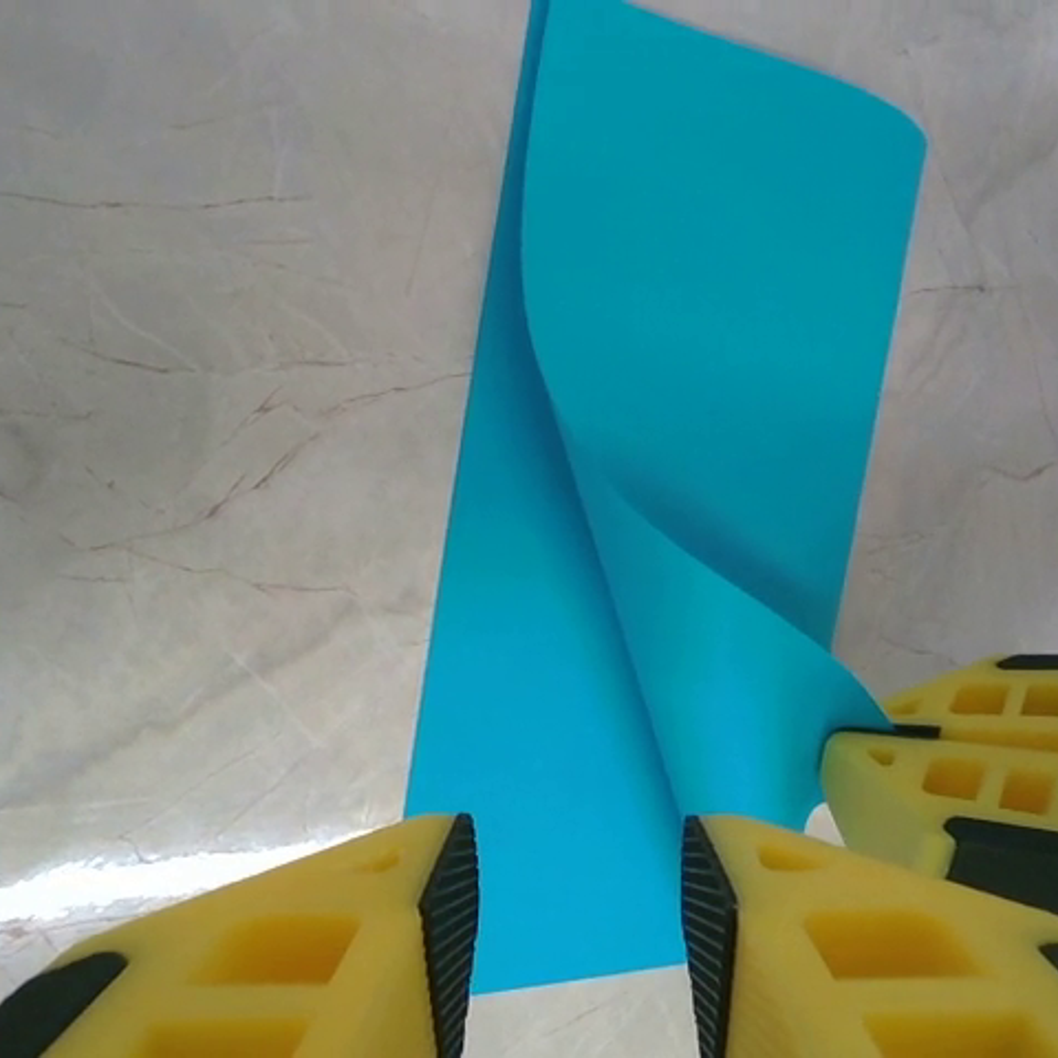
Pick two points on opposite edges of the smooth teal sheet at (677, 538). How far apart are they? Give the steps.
True size ≈ 19.5 cm
Edge pixels: (611, 973), (751, 51)
Size in the image = sqrt((751 - 611)^2 + (973 - 51)^2) = 933 px
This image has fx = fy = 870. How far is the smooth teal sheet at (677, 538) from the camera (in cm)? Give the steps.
Depth = focal length * true size / size in the image = 870 * 19.5 / 933 = 18.2 cm
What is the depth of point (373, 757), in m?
0.155
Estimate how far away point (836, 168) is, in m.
0.187
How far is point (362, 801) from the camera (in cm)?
15.5
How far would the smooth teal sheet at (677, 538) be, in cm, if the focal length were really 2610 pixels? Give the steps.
Depth = focal length * true size / size in the image = 2610 * 19.5 / 933 = 54.5 cm
